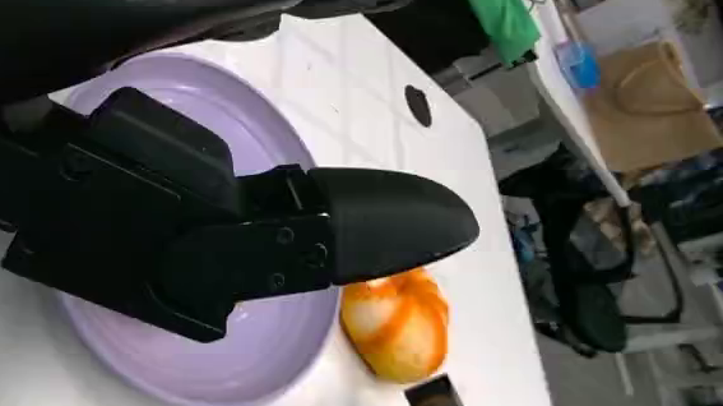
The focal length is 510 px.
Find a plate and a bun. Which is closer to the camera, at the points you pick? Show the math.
Plate: pixel (214, 358), depth ≈ 26.4 cm
Bun: pixel (394, 321), depth ≈ 34.0 cm
Depths: 26.4 < 34.0
Closer to the camera: plate
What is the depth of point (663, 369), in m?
3.477
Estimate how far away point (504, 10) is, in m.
0.880
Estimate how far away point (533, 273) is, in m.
1.659
